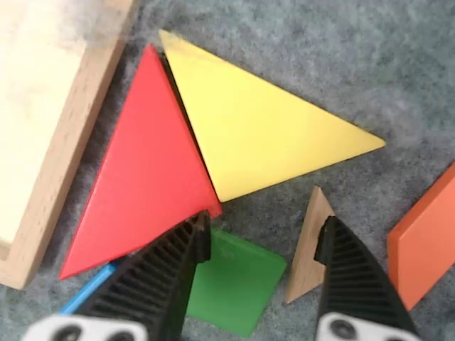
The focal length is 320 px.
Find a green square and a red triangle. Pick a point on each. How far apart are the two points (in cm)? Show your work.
Green square: pixel (231, 280), depth ≈ 12.7 cm
Red triangle: pixel (142, 177), depth ≈ 12.2 cm
Gap in the image plane ≈ 5.3 cm
Depth gap = 12.7 - 12.2 = 0.5 cm
Straight-line distance = sqrt(gap in the image plane^2 + depth gap^2) = sqrt(5.3^2 + 0.5^2) = 5.3 cm
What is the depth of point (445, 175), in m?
0.134
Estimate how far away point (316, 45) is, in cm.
13.0
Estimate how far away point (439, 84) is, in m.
0.133
